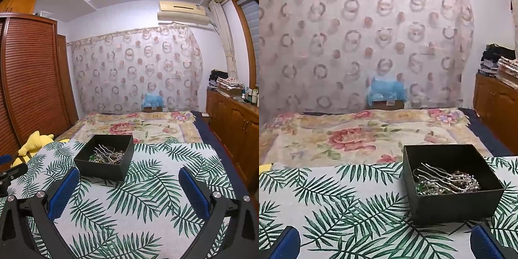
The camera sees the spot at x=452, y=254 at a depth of 0.22 m.
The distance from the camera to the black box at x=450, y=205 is 0.25 m.
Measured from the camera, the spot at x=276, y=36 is 1.76 m away.
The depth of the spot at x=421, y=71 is 2.11 m.
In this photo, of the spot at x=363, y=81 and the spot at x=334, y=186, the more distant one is the spot at x=363, y=81.
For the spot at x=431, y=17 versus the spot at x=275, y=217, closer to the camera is the spot at x=275, y=217.
